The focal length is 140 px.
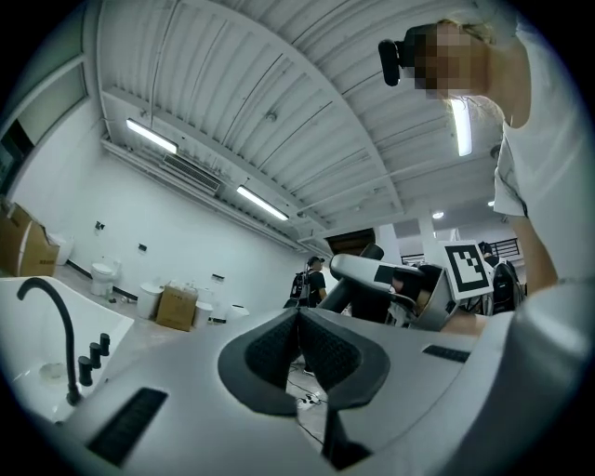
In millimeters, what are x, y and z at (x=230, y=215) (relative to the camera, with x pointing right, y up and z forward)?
(-1740, 598, 3420)

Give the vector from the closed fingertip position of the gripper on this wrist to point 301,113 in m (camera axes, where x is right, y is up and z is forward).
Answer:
(0.045, 1.528, 1.232)

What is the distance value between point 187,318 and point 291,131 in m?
3.202

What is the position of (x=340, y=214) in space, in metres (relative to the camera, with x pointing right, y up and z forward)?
(0.970, 0.534, 3.030)

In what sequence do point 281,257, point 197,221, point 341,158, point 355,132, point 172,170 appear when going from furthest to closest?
point 281,257 → point 197,221 → point 172,170 → point 341,158 → point 355,132

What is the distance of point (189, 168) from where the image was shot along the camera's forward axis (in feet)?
7.124

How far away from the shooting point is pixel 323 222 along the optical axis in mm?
3343

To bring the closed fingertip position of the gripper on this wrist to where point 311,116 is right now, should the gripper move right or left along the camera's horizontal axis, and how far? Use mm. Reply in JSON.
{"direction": "right", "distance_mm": 166}

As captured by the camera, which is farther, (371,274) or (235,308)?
(235,308)

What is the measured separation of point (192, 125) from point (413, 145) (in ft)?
10.344

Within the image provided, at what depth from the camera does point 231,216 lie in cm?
342.2

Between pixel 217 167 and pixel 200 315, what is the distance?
9.169ft

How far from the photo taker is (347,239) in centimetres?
355.6

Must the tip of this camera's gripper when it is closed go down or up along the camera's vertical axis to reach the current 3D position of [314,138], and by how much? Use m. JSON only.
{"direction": "up", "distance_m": 1.371}

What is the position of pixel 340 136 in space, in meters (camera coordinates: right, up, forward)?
(0.550, 1.293, 1.507)

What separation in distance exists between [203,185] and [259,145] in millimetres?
1588

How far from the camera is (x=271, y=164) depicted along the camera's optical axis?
2.143 metres

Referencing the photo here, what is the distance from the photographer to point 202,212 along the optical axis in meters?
2.949

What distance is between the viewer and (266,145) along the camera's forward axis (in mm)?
1828

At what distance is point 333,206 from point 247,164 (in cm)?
184.0

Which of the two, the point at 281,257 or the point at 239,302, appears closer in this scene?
the point at 239,302

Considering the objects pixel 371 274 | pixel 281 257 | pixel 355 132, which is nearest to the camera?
pixel 371 274

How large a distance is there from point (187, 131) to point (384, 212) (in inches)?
142.31

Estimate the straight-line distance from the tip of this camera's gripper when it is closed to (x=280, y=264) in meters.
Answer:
4.253

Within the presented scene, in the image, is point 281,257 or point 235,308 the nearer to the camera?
point 235,308

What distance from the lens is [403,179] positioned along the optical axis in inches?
70.68

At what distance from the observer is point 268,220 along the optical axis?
3965 mm
